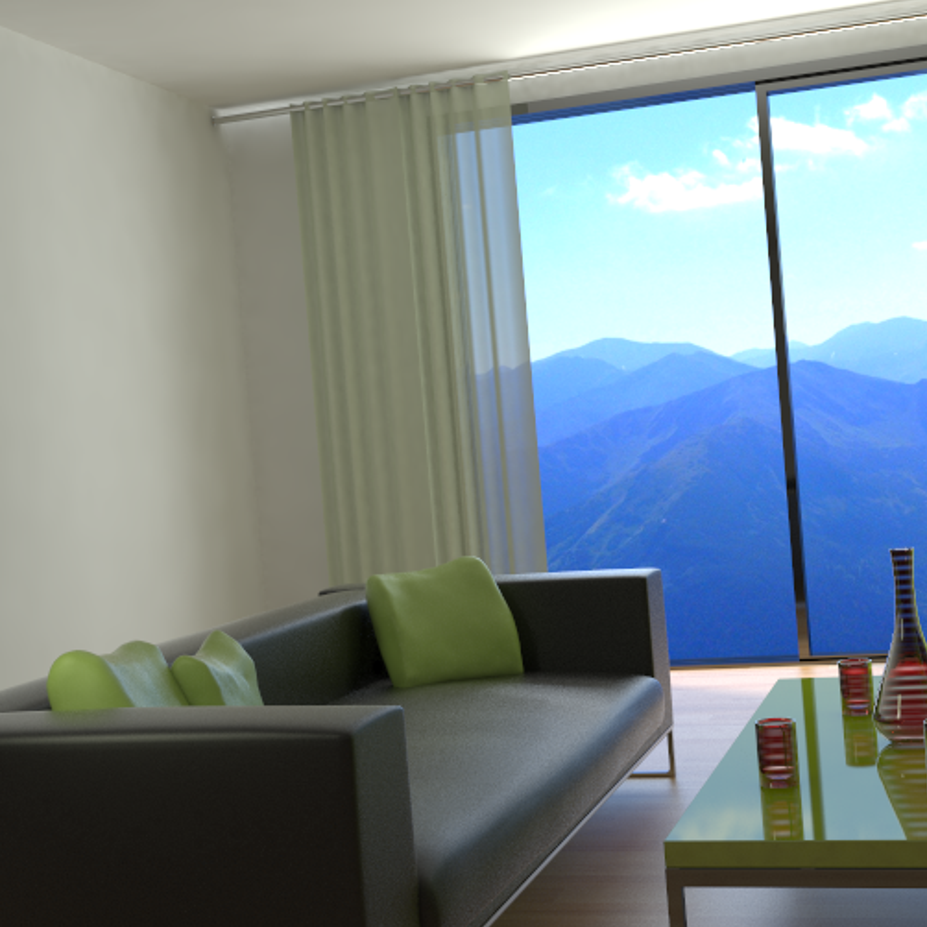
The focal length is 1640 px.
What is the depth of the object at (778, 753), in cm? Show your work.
Edge pixels: (774, 716), (780, 789)
Physical span ≈ 13.7 cm
Span in pixels = sqrt((780 - 774)^2 + (789 - 716)^2) = 73 px
Distance from the camera = focal length * physical span / span in pixels = 1640 * 13.7 / 73 = 307.8 cm
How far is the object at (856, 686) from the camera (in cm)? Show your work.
Edge pixels: (853, 656), (859, 716)
Physical span ≈ 13.9 cm
Span in pixels = sqrt((859 - 853)^2 + (716 - 656)^2) = 60 px
Distance from the camera = focal length * physical span / span in pixels = 1640 * 13.9 / 60 = 379.9 cm
